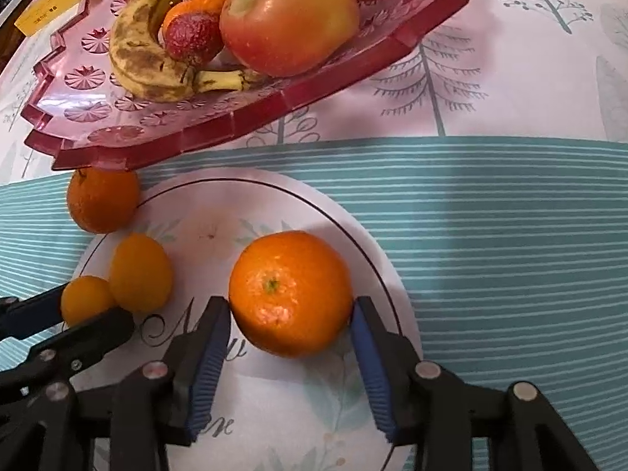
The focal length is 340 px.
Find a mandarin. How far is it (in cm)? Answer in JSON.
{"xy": [289, 293], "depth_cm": 10.6}
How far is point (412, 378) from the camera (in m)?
0.074
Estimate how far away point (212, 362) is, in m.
0.091
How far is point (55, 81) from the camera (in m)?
0.169
